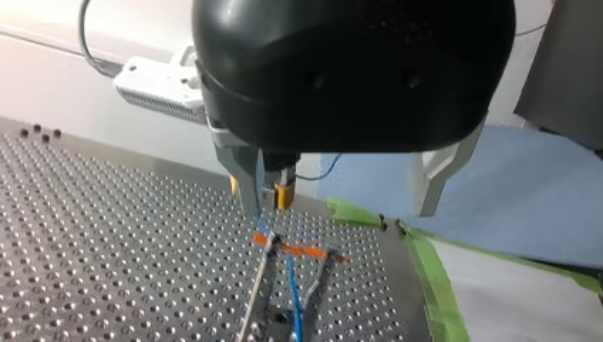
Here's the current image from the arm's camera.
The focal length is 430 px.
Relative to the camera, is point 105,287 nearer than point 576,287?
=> Yes.
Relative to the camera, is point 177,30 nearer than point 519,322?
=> No.
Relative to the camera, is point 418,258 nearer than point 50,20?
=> Yes.
